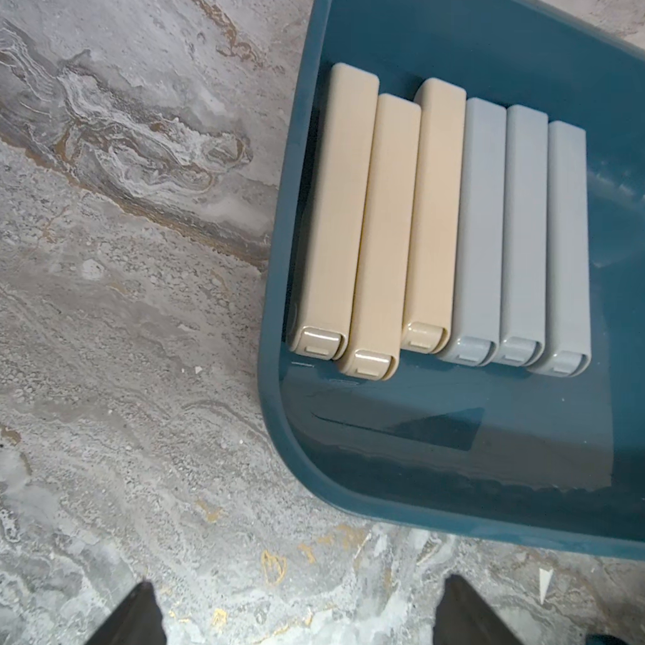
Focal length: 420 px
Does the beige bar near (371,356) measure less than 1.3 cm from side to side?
No
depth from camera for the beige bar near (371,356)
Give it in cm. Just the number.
20.4
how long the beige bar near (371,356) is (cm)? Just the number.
14.1
